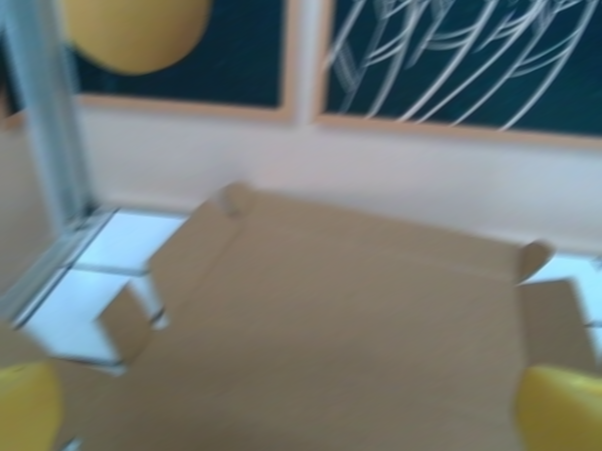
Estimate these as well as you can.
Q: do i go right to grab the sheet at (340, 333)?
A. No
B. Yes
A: B. Yes
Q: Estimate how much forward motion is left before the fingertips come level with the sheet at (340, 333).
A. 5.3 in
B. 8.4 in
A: B. 8.4 in
